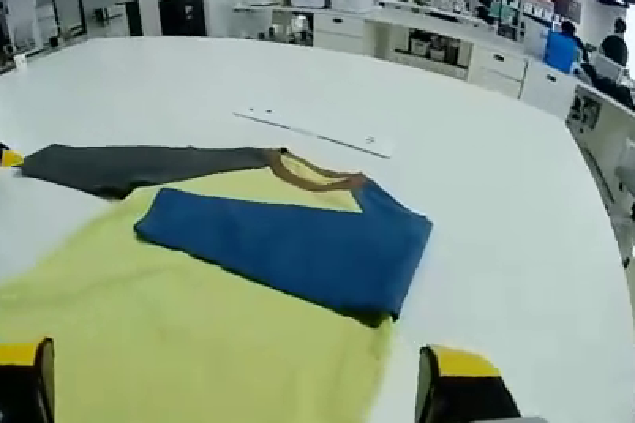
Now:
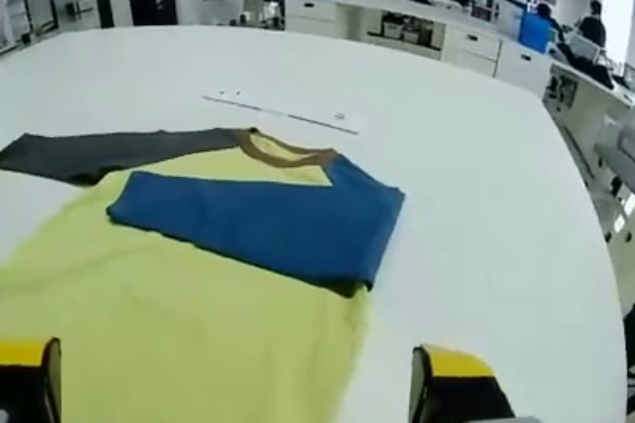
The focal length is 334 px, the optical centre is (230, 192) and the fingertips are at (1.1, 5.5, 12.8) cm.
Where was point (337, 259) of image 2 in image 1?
[365, 287]
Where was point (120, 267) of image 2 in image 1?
[146, 286]
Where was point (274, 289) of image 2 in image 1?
[300, 316]
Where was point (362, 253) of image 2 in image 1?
[389, 282]
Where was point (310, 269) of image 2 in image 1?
[336, 297]
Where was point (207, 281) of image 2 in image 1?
[233, 305]
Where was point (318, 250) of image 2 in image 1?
[345, 278]
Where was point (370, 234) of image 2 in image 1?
[398, 263]
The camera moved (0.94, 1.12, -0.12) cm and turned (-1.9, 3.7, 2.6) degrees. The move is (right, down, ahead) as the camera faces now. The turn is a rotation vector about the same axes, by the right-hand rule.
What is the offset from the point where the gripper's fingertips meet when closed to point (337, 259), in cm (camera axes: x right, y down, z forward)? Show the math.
Same point in image 1: (365, 287)
Lens distortion: too large to triangulate
Depth by eye ≈ 28.8 cm
Right of the camera ≈ 9.8 cm
Down from the camera ≈ 6.1 cm
From the fingertips = (right, down, depth) - fingertips = (9.8, 6.1, 28.8) - (1.1, 5.5, 12.8) = (8.7, 0.6, 16.0) cm
Would the fingertips close on that exact spot? no
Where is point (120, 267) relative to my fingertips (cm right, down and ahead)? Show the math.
Same point in image 1: (146, 286)
Lens distortion: small
Without the rotation = (146, 286) rotated by (1.9, -3.7, -2.6) degrees = (128, 280)
Shift in y = 280 - 267 = 13 px
Pixels from centre = 280 - 192 = 88 px
Depth = (focal length · move down - pixels from centre · move ahead) / shift = (334 · 1.12 - 88 · (-0.12)) / 13 = (374.08 - (-10.56)) / 13 = 384.64 / 13 = 29.6 cm
Right of the camera ≈ -10.3 cm
Down from the camera ≈ 7.1 cm
From the fingertips = (right, down, depth) - fingertips = (-10.3, 7.1, 29.6) - (1.1, 5.5, 12.8) = (-11.4, 1.6, 16.8) cm
Would the fingertips close on that exact spot? no
